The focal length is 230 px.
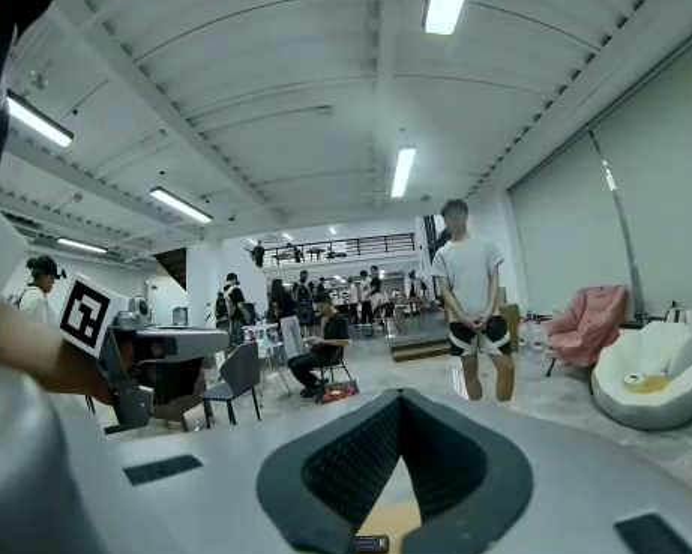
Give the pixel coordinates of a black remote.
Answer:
[373, 545]

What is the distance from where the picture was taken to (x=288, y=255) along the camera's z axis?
16.493ft

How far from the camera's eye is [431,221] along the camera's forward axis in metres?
4.689

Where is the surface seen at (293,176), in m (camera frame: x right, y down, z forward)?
(-0.768, -1.392, 3.093)

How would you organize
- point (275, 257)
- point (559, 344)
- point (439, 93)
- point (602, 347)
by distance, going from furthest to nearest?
point (275, 257) → point (439, 93) → point (559, 344) → point (602, 347)

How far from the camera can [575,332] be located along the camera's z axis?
1.456 meters

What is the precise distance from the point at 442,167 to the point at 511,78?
5.356 ft

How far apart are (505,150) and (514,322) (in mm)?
2451

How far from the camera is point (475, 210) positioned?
12.292 ft

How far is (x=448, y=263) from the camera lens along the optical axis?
4.657 ft

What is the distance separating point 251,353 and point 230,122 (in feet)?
7.126

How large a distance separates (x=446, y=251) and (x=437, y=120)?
1.654 m

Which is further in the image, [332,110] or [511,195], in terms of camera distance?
[511,195]

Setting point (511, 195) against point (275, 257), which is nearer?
point (511, 195)

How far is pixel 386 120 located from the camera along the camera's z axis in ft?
6.498

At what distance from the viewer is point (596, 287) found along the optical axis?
1.438 metres

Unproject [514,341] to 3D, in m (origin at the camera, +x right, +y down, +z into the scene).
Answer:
(2.288, 0.918, 2.528)

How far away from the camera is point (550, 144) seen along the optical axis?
174.4 cm
